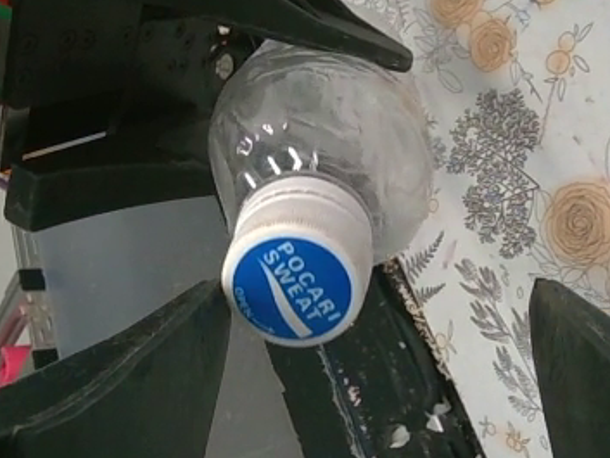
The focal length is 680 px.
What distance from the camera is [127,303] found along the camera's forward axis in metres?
0.678

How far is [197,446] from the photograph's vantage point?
130mm

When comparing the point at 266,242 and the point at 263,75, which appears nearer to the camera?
the point at 266,242

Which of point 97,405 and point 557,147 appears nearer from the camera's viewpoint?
point 97,405

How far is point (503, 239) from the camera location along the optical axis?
12.99 inches

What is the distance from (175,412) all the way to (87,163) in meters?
0.123

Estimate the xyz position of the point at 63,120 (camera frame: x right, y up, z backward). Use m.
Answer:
(-0.077, 0.035, -0.227)

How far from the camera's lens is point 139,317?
0.653 m

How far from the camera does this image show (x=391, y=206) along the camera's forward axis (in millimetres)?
173

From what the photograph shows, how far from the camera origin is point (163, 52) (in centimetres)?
24.7

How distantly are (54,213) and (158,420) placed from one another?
0.414ft

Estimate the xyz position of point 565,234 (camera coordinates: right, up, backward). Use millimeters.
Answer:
(120, -3, -303)

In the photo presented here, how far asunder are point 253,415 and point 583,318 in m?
0.416

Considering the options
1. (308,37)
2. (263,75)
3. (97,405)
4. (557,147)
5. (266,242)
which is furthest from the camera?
(557,147)

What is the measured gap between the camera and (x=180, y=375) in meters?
0.117

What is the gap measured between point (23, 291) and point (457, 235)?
0.667 metres

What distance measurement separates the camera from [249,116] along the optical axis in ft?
0.593

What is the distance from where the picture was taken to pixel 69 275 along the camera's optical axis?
797 mm

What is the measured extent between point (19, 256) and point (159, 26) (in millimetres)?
789

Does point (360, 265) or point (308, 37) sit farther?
point (308, 37)

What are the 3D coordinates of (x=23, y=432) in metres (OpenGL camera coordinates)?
(-0.028, -0.020, -0.072)

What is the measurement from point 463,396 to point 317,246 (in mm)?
243

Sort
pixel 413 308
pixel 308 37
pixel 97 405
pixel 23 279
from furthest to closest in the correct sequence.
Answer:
pixel 23 279
pixel 413 308
pixel 308 37
pixel 97 405
